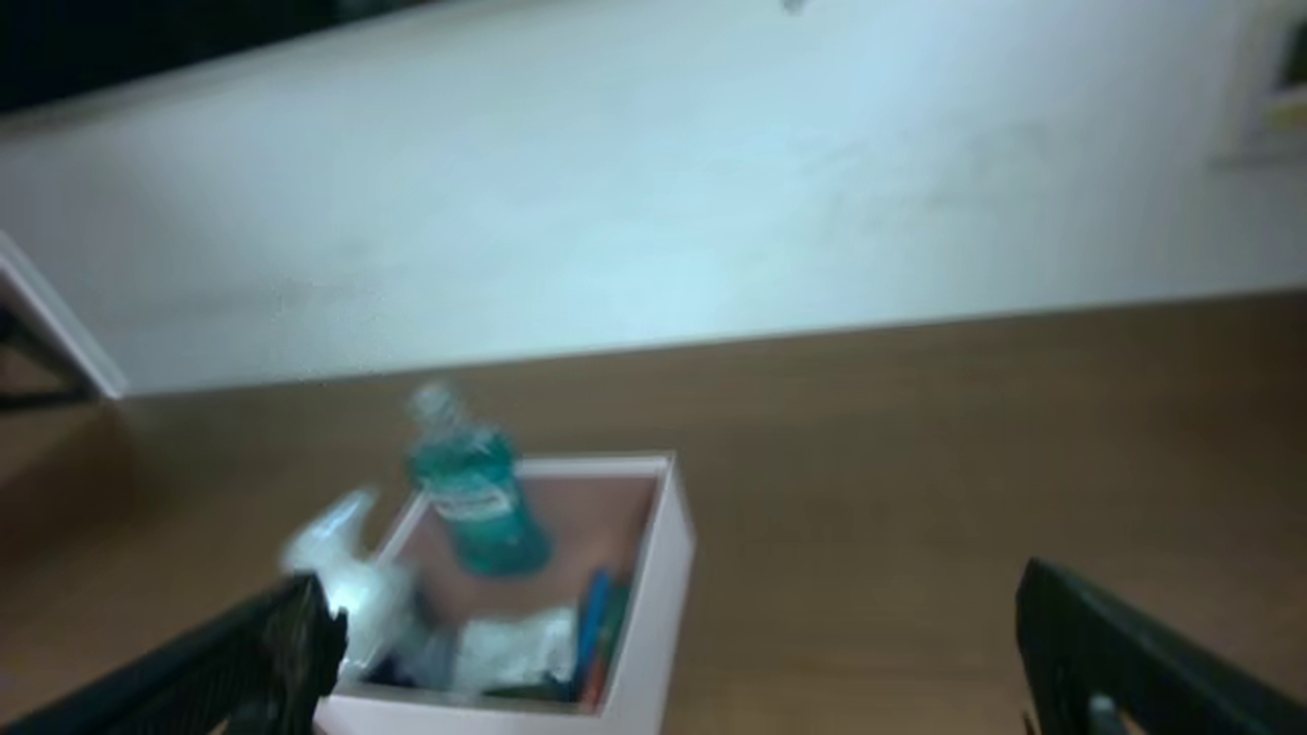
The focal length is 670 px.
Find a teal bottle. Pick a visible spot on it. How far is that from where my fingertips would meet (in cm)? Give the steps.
Where the fingertips would meet: pixel (646, 608), depth ~ 9.5 cm
Teal bottle: pixel (460, 458), depth ~ 45.9 cm
Ahead = object depth - fingertip depth = 45.9 - 9.5 = 36.4 cm
Right of the fingertips ~ -13.0 cm
Down from the fingertips ~ 3.0 cm
Distance = sqrt(ahead**2 + right**2 + down**2) = sqrt(36.4**2 + (-13.0)**2 + 3.0**2) = 38.8 cm
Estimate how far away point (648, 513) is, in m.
0.52
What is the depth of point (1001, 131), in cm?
58.9
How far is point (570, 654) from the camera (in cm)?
42.5
